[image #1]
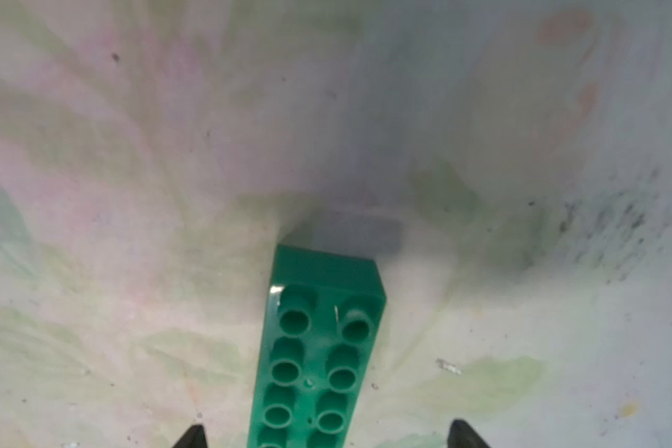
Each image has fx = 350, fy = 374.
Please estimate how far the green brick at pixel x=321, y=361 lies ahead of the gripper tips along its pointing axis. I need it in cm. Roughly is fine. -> 1
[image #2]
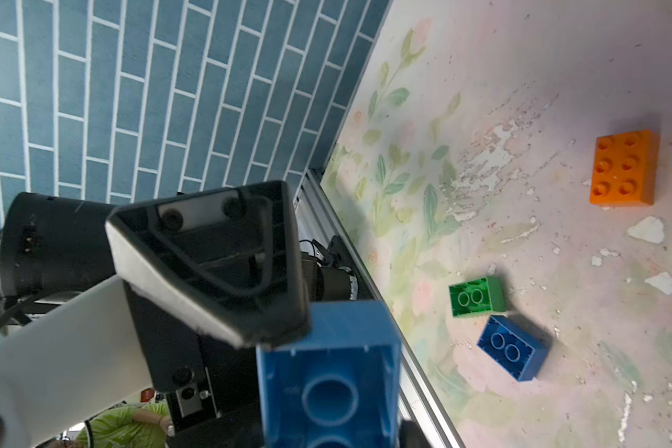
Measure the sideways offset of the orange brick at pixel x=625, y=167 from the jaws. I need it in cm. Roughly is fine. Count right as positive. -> +22
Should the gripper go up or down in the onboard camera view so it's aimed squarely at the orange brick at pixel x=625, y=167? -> up
